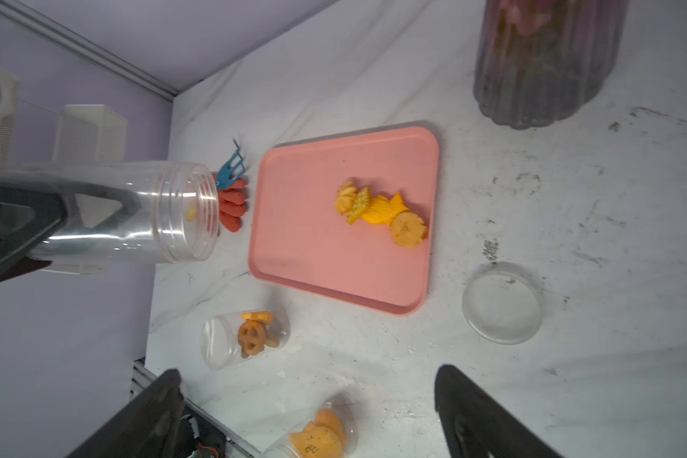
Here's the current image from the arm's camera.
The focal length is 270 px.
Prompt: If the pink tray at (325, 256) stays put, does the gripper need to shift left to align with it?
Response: No

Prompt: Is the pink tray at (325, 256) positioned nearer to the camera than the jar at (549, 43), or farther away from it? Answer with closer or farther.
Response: farther

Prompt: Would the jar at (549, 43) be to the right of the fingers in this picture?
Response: Yes

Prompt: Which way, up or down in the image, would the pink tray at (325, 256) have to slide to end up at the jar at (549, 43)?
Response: up

